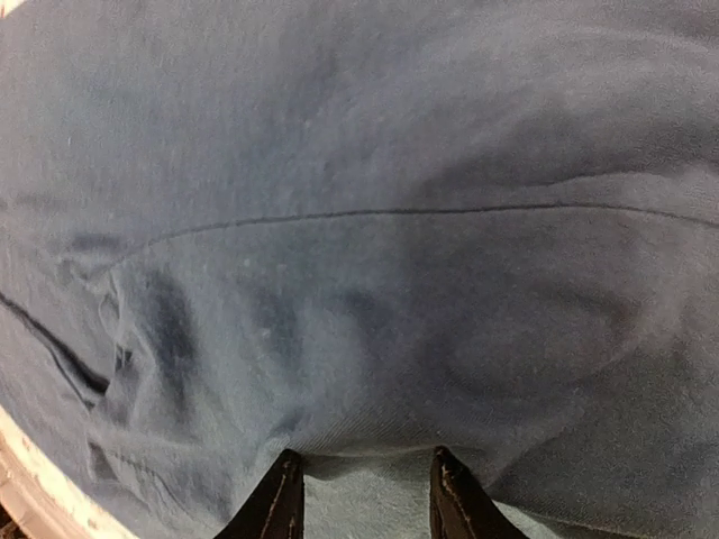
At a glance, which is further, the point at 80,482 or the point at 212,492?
the point at 80,482

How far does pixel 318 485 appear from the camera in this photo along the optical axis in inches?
4.11

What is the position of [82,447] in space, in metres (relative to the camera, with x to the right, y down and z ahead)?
(-0.152, 0.098, 0.154)

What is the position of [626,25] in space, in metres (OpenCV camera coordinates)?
(0.056, -0.051, 0.056)

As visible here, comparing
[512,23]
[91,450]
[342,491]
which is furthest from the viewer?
[91,450]

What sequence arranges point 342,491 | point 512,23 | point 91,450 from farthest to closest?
1. point 91,450
2. point 342,491
3. point 512,23

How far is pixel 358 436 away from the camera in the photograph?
3.61 inches

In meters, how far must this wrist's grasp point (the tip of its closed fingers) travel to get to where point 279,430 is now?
0.026

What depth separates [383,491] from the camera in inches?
3.88

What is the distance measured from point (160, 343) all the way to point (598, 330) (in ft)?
0.397

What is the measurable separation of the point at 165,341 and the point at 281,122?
7.5cm

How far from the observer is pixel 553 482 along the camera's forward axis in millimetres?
81

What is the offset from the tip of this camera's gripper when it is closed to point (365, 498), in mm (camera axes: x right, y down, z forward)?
(0, 17, 8)

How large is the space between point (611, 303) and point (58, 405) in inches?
9.46

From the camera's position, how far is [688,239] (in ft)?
0.202

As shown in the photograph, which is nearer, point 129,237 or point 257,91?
point 257,91

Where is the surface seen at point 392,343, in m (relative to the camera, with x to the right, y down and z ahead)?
(0.007, 0.017, 0.086)

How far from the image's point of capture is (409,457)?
9.3 centimetres

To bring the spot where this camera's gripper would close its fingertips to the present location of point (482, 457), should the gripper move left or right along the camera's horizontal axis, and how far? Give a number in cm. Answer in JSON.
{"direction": "right", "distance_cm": 2.9}

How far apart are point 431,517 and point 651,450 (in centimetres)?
6.2

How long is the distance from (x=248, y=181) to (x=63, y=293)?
0.108m

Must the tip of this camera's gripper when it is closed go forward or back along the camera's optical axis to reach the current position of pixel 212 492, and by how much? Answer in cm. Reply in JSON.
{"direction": "forward", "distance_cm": 3.0}

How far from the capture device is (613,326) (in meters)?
0.070

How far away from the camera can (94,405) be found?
0.137 m

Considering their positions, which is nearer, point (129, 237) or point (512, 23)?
point (512, 23)

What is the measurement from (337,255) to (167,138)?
0.060 m

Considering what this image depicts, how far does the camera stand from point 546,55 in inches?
2.50
